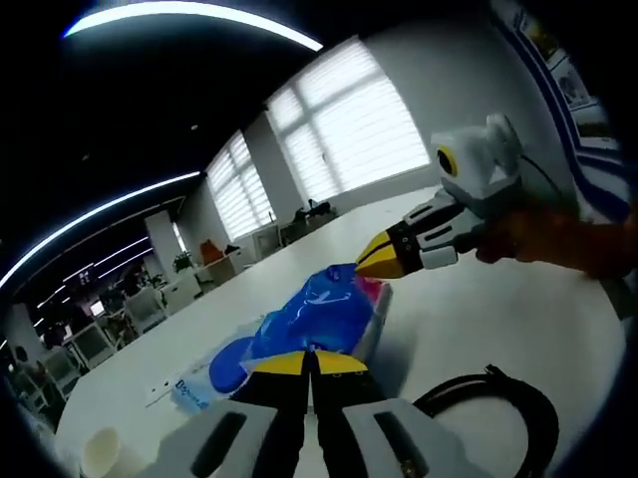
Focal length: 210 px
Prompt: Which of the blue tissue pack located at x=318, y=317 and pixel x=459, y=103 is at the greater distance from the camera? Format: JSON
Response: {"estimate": "pixel x=459, y=103"}

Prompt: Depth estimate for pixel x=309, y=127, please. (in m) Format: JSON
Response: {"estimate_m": 2.51}

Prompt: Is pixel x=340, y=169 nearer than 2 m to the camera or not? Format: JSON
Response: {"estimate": false}

